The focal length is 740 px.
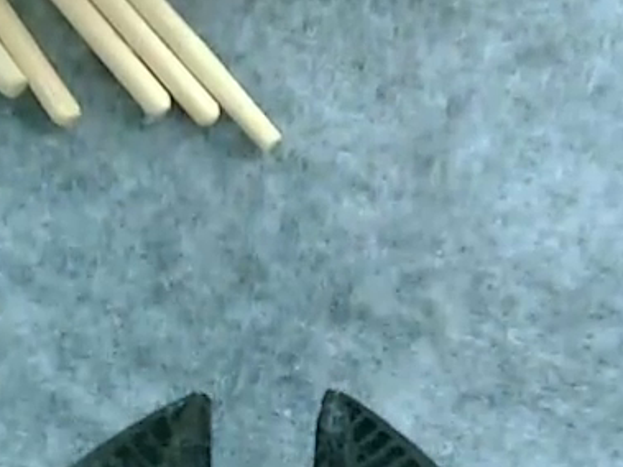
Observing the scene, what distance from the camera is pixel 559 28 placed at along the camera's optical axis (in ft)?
0.515

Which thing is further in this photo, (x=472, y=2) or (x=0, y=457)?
(x=472, y=2)

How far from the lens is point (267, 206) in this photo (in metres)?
0.143

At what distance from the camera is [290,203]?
5.66 inches

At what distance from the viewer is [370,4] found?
0.506ft

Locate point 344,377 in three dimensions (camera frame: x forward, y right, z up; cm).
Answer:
(13.8, 0.6, -2.7)

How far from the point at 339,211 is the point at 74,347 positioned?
5.6 centimetres

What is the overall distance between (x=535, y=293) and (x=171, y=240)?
0.229 feet

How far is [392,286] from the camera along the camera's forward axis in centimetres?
14.2

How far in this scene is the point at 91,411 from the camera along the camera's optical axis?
13.2 cm

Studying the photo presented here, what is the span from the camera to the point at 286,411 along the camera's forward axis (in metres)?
0.135

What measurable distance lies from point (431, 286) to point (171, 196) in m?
0.053

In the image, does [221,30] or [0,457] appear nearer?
[0,457]

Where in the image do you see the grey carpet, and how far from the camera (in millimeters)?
(502,208), 147 millimeters

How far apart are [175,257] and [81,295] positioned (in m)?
0.019

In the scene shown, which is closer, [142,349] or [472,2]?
[142,349]

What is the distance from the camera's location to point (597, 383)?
142 mm

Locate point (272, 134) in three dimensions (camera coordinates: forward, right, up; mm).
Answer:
(143, -8, 19)
